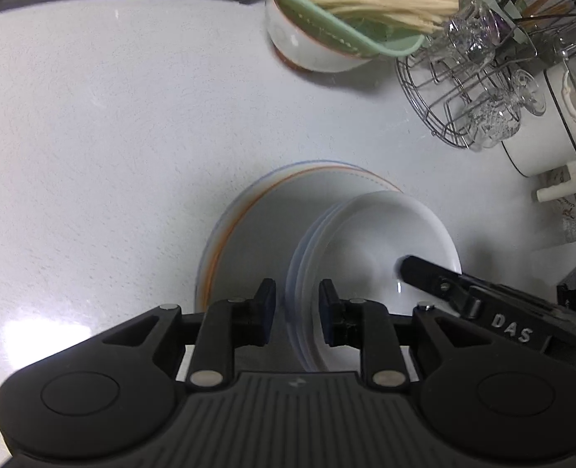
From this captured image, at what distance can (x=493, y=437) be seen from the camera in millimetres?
38

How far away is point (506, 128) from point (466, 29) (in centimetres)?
13.4

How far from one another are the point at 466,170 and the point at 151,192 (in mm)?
370

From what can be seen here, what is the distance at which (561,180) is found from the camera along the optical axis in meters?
0.466

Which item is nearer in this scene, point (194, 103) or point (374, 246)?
point (374, 246)

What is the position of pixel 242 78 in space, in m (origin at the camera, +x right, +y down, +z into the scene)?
(-0.040, -0.132, 0.240)

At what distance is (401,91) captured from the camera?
32.6 cm

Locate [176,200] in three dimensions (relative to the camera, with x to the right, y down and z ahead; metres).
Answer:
(-0.076, -0.023, 0.203)

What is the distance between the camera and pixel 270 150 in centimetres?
23.9

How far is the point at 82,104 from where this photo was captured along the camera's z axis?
180mm

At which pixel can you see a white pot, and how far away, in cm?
(556, 120), 32.1 cm

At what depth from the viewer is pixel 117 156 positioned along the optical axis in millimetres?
189

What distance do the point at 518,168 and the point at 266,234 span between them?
513 millimetres

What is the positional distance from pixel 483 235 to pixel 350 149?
226 millimetres

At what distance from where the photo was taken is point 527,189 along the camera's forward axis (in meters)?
0.453

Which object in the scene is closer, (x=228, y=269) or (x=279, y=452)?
(x=279, y=452)

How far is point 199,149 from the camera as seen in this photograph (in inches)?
8.45

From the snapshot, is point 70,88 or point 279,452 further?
point 70,88
